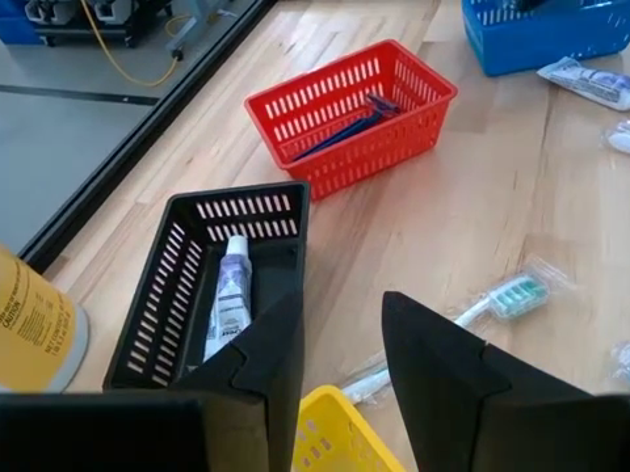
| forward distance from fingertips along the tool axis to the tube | 17.7 cm |
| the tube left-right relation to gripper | left |
